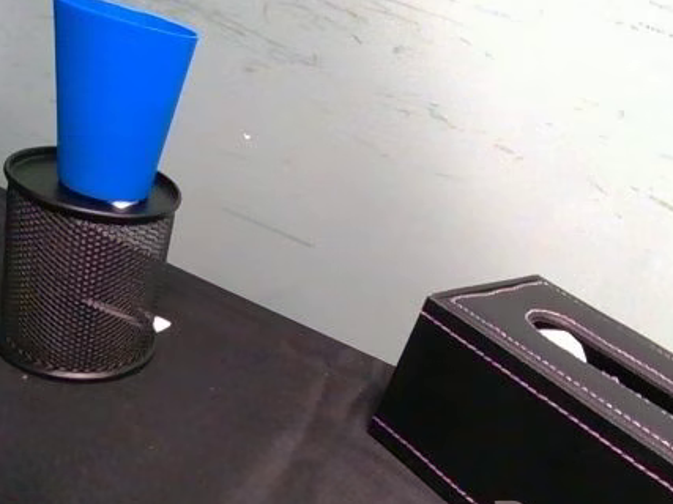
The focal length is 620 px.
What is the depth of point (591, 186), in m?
0.60
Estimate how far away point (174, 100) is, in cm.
28.5
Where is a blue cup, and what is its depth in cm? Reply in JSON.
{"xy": [123, 57], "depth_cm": 25.9}
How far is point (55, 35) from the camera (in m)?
0.27
